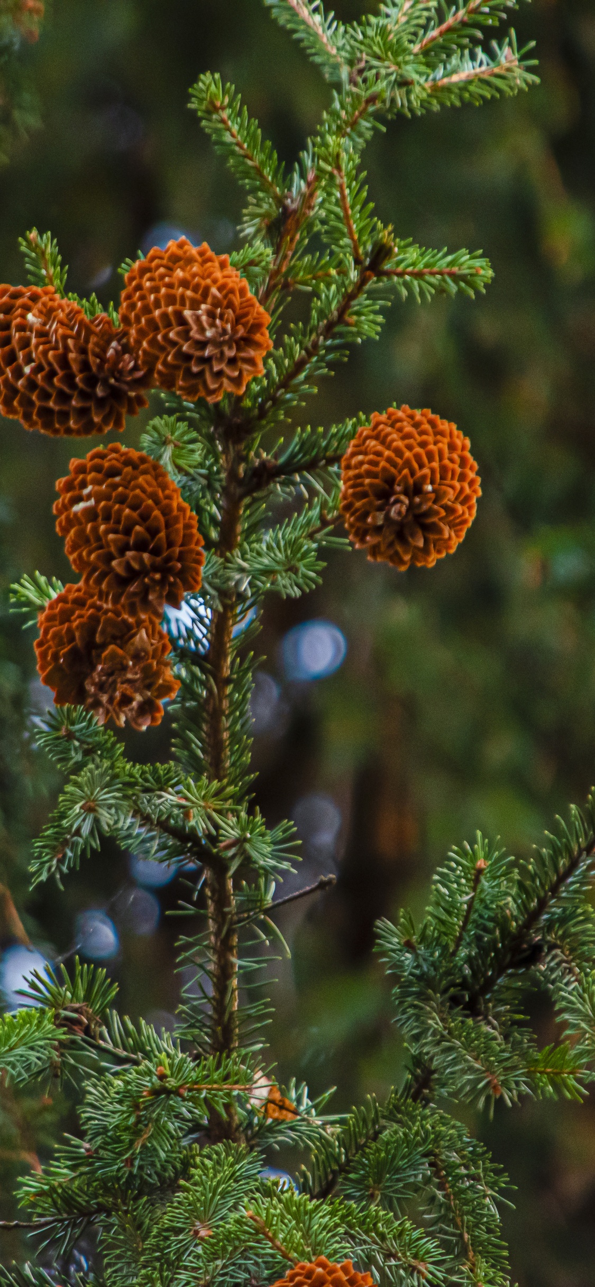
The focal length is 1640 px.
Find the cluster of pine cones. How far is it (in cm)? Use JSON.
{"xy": [117, 587], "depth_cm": 49.1}
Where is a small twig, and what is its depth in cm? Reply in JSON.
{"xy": [290, 236], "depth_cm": 54.1}
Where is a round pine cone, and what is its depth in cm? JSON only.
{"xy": [129, 530], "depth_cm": 49.0}
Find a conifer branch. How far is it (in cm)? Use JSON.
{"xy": [322, 335], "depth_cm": 53.0}
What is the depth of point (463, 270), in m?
0.514
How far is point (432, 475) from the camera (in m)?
0.504
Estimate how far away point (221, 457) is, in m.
0.538
